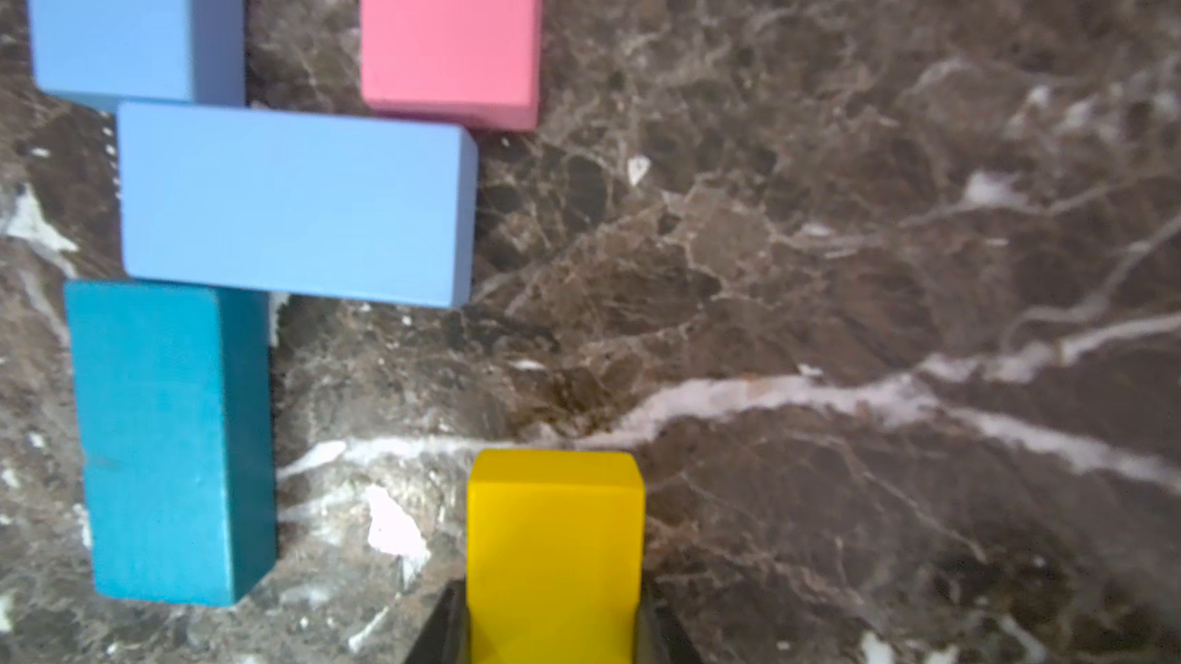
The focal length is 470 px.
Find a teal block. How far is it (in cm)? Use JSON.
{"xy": [170, 355], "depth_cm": 8.7}
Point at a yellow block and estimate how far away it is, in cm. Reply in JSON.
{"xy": [555, 506], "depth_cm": 8.0}
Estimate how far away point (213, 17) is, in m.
0.08
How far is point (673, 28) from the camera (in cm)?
8.8
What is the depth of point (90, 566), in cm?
11.1
